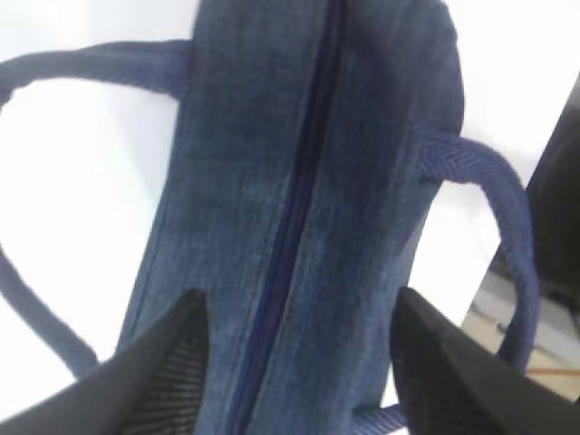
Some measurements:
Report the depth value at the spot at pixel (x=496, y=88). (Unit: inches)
12.4 in.
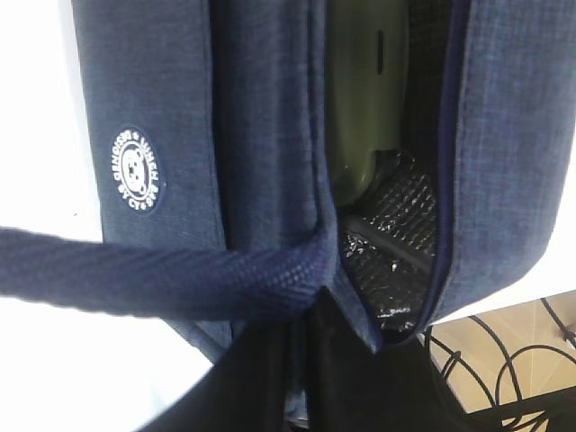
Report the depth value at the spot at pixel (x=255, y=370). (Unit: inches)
3.1 in.
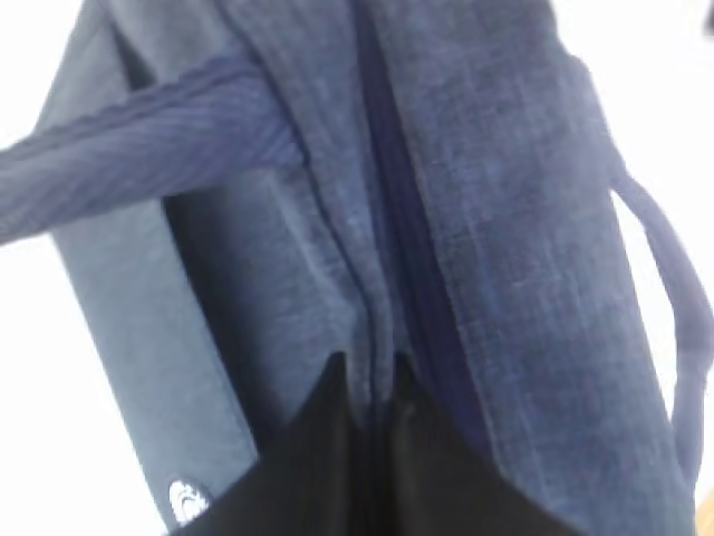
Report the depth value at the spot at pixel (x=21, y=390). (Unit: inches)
8.7 in.
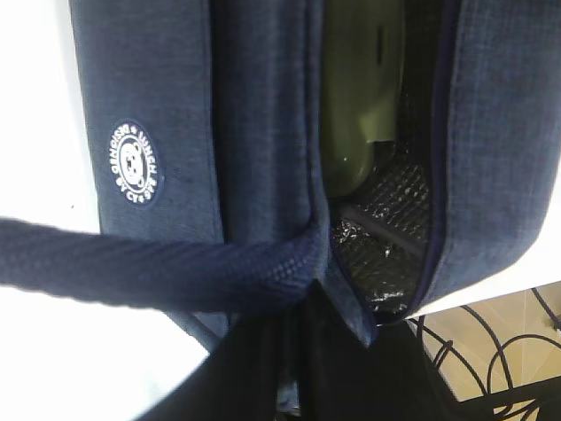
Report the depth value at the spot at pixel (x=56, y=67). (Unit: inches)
9.8 in.
